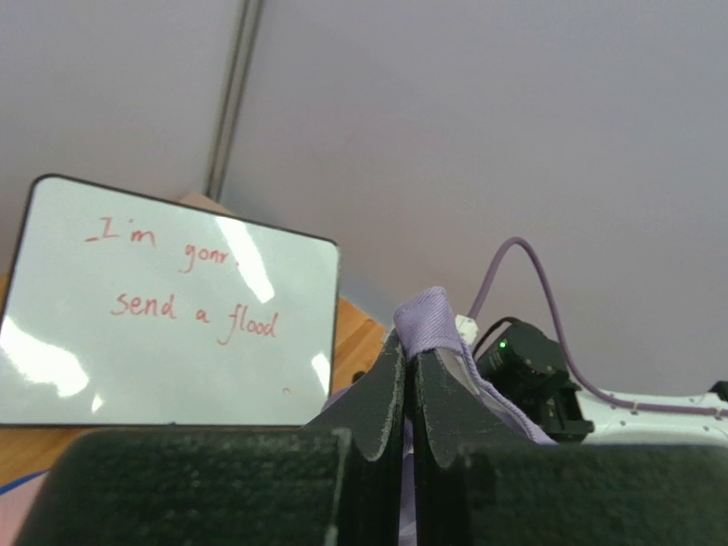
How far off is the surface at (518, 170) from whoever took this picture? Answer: 74.4 cm
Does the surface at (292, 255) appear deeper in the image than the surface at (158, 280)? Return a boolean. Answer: true
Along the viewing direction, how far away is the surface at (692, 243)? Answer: 66.1 cm
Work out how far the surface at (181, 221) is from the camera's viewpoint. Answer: 70.7 cm
